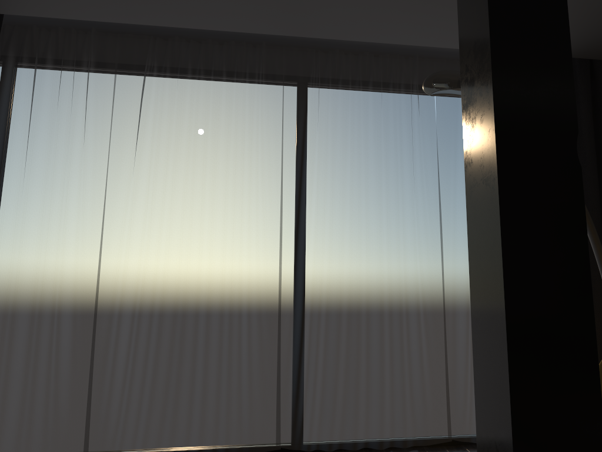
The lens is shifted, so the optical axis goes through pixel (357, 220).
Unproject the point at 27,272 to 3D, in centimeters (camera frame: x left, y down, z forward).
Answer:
(197, 31, 309)

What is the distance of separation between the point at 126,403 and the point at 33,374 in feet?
1.80

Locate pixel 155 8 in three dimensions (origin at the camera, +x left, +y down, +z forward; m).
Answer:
(1.11, -1.17, 2.85)

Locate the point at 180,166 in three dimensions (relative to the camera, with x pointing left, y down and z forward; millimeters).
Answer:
(1144, -352, 3341)

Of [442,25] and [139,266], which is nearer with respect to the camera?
[442,25]

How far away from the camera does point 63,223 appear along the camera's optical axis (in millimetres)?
3136

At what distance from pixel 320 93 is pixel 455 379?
216 centimetres

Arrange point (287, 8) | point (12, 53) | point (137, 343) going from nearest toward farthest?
1. point (287, 8)
2. point (137, 343)
3. point (12, 53)

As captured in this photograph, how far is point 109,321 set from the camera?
3.15 meters

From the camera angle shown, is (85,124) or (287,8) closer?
(287,8)

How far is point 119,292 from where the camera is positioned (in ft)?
10.3

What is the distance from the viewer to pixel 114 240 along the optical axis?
10.6 feet

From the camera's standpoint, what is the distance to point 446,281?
351 cm

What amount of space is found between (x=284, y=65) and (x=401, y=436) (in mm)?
2592

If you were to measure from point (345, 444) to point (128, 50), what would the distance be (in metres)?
2.92

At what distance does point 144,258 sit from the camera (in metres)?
3.21

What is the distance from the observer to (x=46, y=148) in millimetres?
3274

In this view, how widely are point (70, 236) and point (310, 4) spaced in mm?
1996

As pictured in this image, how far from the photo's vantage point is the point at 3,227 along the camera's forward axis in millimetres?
3113

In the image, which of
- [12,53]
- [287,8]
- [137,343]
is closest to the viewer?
[287,8]

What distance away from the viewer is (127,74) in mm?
3406

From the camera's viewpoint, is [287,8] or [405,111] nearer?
[287,8]

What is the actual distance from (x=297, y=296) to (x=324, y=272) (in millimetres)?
235
